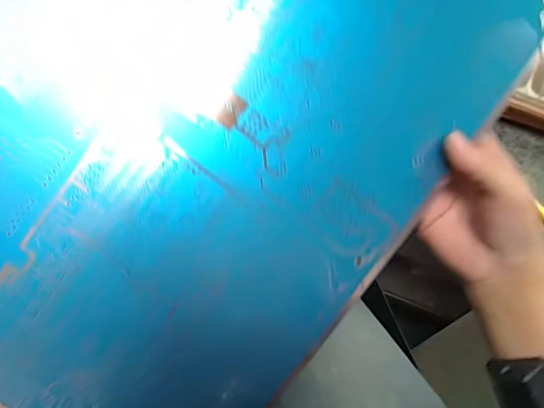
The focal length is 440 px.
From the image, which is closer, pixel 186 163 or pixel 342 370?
pixel 186 163

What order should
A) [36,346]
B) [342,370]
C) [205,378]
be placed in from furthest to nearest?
1. [342,370]
2. [205,378]
3. [36,346]

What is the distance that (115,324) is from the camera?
26.9 cm

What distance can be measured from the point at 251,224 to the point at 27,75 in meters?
0.17

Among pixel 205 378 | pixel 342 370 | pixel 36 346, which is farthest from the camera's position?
pixel 342 370

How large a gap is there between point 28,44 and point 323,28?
0.594 ft

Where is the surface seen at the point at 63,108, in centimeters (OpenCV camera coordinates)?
(-12.8, -5.8, 26.0)

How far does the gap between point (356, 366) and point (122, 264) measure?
30.0 cm

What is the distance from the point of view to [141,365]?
27.8cm

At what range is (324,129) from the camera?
30.9cm

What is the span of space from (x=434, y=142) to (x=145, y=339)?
0.770ft

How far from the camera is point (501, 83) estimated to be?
0.34m

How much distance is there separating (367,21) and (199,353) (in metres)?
0.24

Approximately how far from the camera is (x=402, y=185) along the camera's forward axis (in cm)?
33.1

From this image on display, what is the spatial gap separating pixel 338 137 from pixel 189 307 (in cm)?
15.0

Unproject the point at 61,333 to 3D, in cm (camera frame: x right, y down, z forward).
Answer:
(-13.5, 8.3, 25.9)

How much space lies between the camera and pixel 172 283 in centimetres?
28.4

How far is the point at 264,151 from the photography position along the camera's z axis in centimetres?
29.8

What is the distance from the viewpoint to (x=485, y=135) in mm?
350

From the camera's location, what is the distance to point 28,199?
25.3 cm

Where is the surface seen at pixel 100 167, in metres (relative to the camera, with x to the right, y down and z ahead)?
(-0.108, -0.023, 0.268)

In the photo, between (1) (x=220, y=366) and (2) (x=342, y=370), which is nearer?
(1) (x=220, y=366)

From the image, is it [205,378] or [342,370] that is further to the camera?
[342,370]
